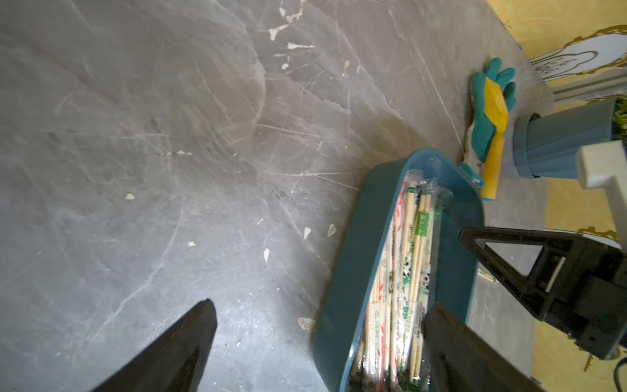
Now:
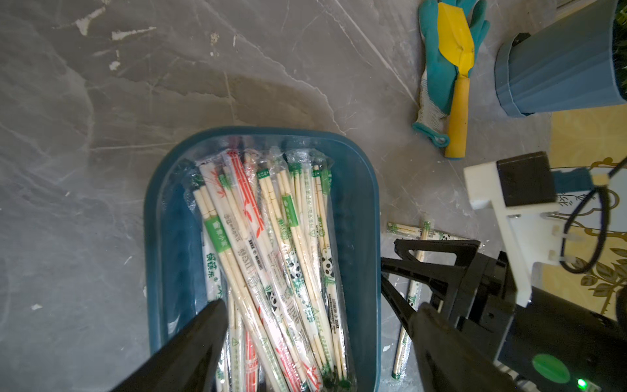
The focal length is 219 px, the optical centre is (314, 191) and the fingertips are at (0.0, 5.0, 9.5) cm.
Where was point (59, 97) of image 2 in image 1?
[247, 79]
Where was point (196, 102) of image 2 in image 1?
[328, 107]
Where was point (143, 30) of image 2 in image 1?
[306, 46]
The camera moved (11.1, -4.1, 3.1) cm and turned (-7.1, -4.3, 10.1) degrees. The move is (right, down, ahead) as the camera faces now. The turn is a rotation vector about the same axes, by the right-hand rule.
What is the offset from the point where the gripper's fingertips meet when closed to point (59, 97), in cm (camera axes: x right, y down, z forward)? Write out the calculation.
In image 1: (247, 79)
Lens distortion: small
Without the rotation = (247, 79) rotated by (7.1, 4.3, -10.1) degrees = (239, 59)
Disparity in x = 239 − 59 = 180 px
Pixels from centre = 239 − 314 = -75 px
Depth = (focal length × move right − pixels from centre × move ahead) ÷ disparity = (219 × 11.1 − (-75) × 3.1) ÷ 180 = (2430.9 − (-232.5)) ÷ 180 = 2663.4 ÷ 180 = 14.8 cm
Right of the camera ≈ -17.3 cm
Down from the camera ≈ -5.9 cm
From the fingertips = (right, down, depth) − fingertips = (-17.3, -5.9, 14.8) − (0.0, 5.0, 9.5) = (-17.3, -10.9, 5.3) cm
Between the fingers? no
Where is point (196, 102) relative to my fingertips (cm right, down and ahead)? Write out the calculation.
In image 1: (328, 107)
Lens distortion: small
Without the rotation = (328, 107) rotated by (7.1, 4.3, -10.1) degrees = (327, 71)
Disparity in x = 327 − 196 = 131 px
Pixels from centre = 327 − 314 = 13 px
Depth = (focal length × move right − pixels from centre × move ahead) ÷ disparity = (219 × 11.1 − 13 × 3.1) ÷ 131 = (2430.9 − 40.3) ÷ 131 = 2390.6 ÷ 131 = 18.2 cm
Right of the camera ≈ -9.8 cm
Down from the camera ≈ -6.9 cm
From the fingertips = (right, down, depth) − fingertips = (-9.8, -6.9, 18.2) − (0.0, 5.0, 9.5) = (-9.8, -11.9, 8.7) cm
Between the fingers? no
